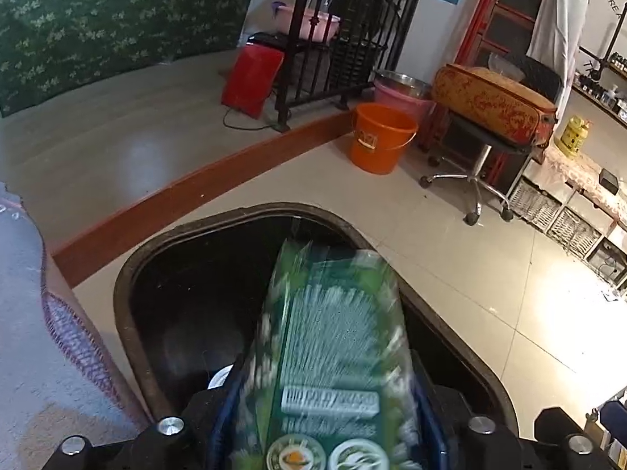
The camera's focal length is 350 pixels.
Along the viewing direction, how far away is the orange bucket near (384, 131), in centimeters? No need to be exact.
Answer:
139cm
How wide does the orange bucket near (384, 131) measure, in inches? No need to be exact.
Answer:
9in
